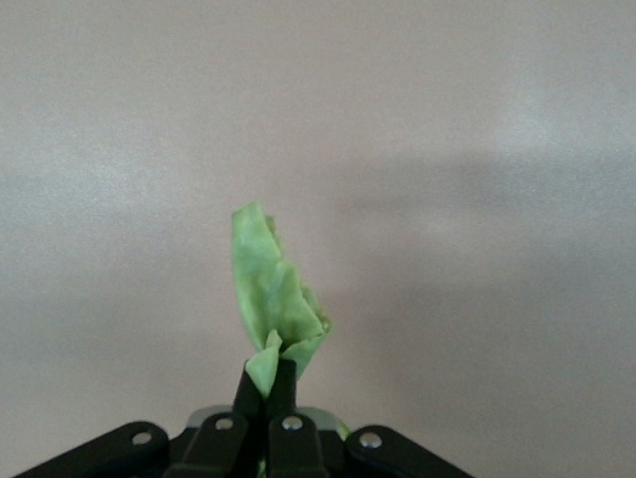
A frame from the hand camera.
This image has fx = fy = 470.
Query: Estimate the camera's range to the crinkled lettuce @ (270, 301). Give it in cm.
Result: The depth is 15.7 centimeters.
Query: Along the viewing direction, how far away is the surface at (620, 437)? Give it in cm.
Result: I'd estimate 30.3 centimeters.
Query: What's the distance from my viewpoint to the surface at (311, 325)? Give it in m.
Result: The camera is 0.157 meters from the surface at (311, 325).
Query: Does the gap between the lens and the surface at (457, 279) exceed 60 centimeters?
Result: No.
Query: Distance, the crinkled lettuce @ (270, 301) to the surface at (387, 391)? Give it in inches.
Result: Roughly 6.4 inches.
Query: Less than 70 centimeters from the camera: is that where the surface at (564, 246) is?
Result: Yes.
